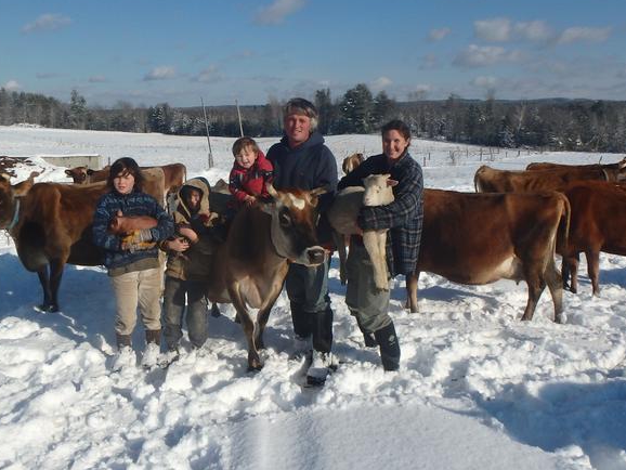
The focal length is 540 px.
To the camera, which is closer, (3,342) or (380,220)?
(380,220)

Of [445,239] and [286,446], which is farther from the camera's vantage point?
[445,239]

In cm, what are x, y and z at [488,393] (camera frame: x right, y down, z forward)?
(122, 111, 389)

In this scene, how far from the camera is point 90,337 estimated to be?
5.08m

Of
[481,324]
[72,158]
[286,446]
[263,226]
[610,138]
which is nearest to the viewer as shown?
[286,446]

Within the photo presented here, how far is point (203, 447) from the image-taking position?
126 inches

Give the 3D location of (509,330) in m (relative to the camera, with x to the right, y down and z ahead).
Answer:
(1.82, 0.89, 5.20)

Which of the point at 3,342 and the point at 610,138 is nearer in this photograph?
the point at 3,342

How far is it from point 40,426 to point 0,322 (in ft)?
7.98

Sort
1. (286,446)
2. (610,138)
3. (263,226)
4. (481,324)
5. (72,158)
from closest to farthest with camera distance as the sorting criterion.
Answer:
1. (286,446)
2. (263,226)
3. (481,324)
4. (72,158)
5. (610,138)

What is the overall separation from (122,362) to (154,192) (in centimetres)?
438

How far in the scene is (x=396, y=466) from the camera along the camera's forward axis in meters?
2.98

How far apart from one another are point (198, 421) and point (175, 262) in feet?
4.82

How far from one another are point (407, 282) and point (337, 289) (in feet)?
4.29

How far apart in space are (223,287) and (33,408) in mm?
1693

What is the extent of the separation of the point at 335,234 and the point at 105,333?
8.79 feet

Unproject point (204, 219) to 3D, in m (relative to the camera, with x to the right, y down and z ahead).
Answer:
(-0.92, -0.13, 4.51)

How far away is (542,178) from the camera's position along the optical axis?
9.04m

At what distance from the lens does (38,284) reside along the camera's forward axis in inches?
270

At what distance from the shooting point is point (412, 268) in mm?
4533

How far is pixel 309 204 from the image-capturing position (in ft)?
12.2

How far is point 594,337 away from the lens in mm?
5034

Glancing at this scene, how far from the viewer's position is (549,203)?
563cm
